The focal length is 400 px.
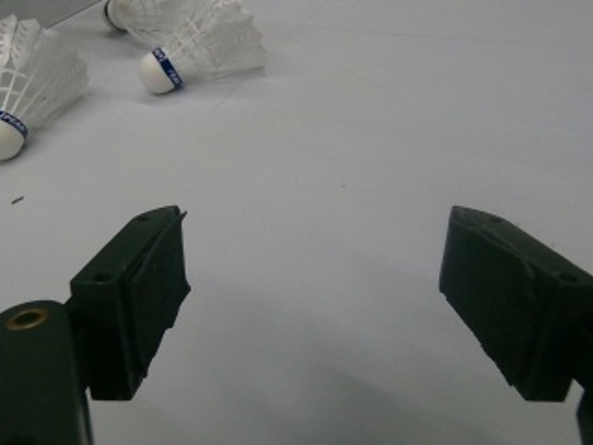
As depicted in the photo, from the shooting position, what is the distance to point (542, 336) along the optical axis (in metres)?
0.071

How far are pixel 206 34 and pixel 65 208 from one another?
13.4 centimetres

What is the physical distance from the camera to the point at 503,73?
25.3 cm

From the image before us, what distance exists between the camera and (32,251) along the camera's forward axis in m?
0.175

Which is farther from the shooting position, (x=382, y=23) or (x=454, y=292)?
(x=382, y=23)

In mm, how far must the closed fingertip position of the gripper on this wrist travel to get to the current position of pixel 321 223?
63

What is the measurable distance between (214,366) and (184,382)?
0.035ft

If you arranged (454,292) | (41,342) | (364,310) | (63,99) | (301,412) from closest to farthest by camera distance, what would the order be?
(41,342) → (454,292) → (301,412) → (364,310) → (63,99)

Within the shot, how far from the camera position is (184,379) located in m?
0.131

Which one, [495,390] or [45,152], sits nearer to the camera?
[495,390]

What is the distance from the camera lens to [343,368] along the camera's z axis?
130 mm

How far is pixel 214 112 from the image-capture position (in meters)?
0.244

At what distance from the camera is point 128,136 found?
23.3 centimetres

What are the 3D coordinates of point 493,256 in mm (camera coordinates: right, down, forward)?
(39, 7, 81)

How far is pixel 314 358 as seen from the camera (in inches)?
5.25

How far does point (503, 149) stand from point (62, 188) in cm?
22.5

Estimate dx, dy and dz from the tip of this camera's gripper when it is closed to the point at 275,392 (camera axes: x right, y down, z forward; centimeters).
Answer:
(-1.1, 4.7, 1.4)

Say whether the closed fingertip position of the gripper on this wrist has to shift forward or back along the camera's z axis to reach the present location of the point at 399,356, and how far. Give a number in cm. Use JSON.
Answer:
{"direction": "forward", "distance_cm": 1.9}

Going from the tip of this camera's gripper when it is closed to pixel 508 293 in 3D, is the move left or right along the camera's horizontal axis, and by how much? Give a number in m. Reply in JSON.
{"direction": "right", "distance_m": 0.036}

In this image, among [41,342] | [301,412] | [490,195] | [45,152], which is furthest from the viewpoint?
[45,152]

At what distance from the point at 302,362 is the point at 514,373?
0.070 m

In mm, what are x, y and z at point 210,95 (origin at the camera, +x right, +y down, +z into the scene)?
(-56, -82, 258)

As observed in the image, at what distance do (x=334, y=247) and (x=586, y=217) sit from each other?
0.342 ft

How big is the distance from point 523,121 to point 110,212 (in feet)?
0.710

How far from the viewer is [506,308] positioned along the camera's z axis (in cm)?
7.8

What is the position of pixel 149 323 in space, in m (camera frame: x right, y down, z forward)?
(-0.028, 0.019, 0.076)
